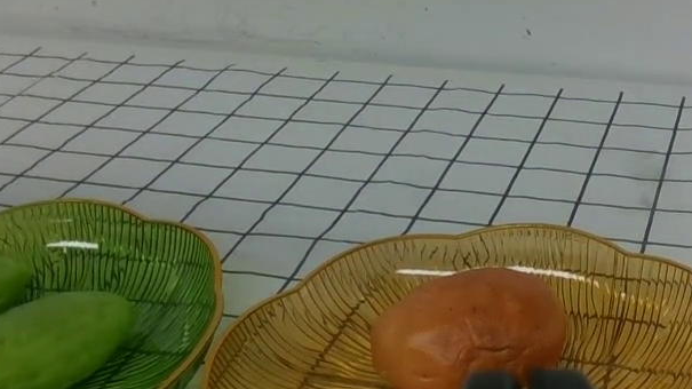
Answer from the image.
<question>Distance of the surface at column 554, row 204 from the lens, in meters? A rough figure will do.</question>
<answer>Estimated at 0.66 m.</answer>
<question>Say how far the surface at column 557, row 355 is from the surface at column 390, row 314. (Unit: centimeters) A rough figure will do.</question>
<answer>Somewhere around 8 cm.</answer>
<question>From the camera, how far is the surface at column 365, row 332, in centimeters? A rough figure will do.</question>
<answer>About 55 cm from the camera.</answer>
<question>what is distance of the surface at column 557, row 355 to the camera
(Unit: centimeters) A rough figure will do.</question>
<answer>Estimated at 48 cm.</answer>
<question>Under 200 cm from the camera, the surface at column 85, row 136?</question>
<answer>Yes.</answer>
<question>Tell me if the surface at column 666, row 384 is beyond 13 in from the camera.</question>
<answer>Yes.</answer>
